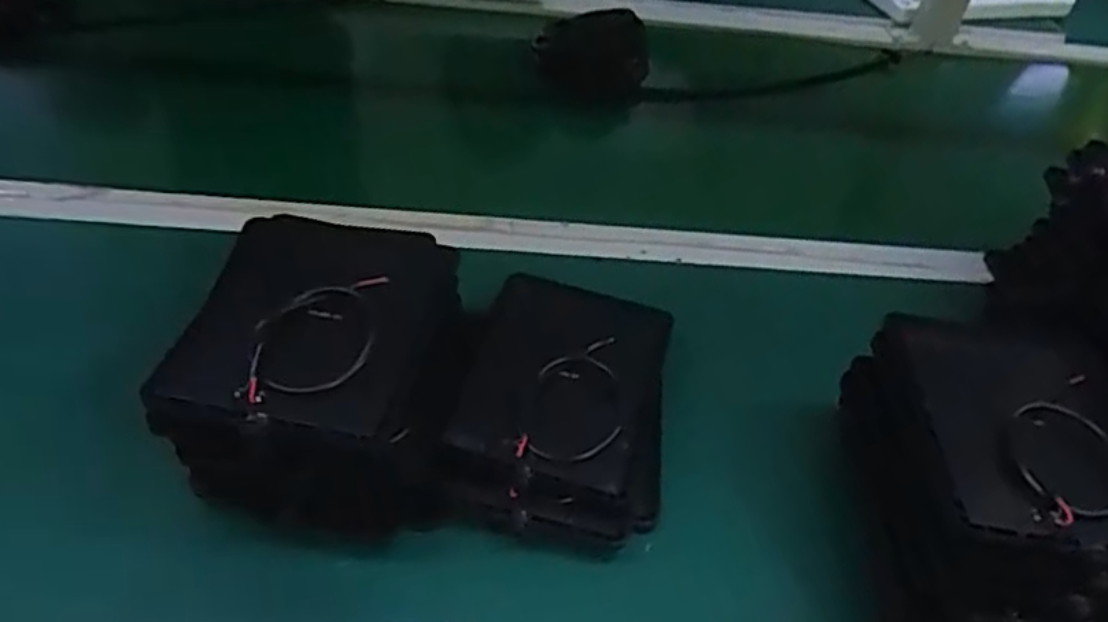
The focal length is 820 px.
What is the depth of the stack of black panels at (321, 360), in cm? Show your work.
Edges: (302, 217), (302, 528)
Real size: about 17.7 cm
Size in pixels = 528 - 217 = 311 px
Distance = focal length * real size / size in pixels = 820 * 17.7 / 311 = 46.7 cm
